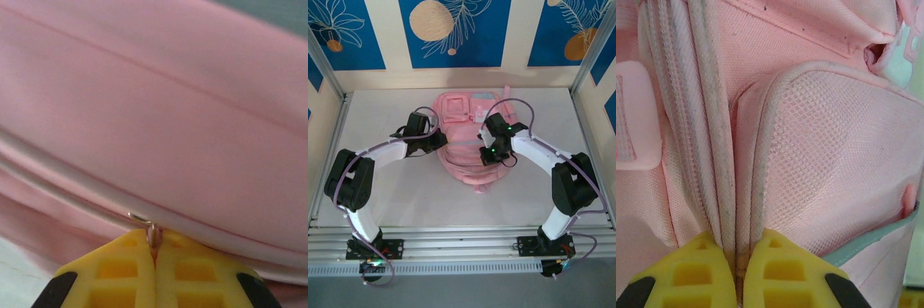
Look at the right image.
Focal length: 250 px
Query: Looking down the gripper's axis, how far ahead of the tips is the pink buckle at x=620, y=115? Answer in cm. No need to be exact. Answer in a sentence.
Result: To be level with the pink buckle at x=620, y=115, the gripper must still advance 2 cm.
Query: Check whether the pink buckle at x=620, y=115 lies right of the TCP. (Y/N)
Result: N
